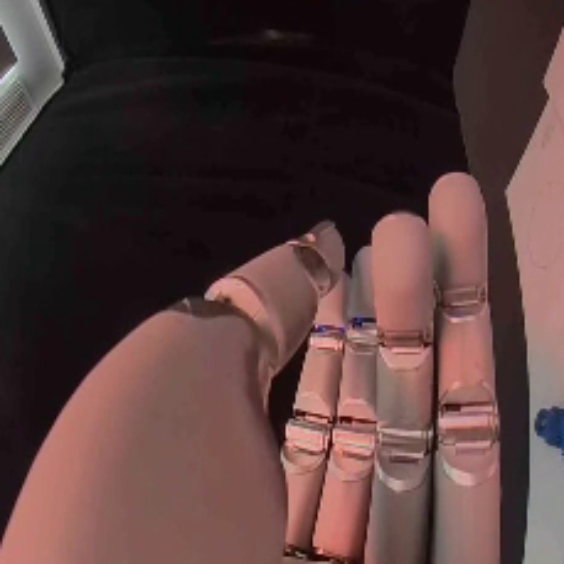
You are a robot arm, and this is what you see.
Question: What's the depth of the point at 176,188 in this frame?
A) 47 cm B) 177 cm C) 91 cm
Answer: C)

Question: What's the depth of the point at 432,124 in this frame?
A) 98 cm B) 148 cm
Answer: A)

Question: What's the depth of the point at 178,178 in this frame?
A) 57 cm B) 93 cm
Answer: B)

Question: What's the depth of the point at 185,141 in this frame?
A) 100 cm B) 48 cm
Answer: A)

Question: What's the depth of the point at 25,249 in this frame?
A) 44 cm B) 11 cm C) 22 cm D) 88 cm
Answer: D)

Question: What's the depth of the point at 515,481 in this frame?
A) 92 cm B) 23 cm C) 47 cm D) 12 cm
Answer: B)

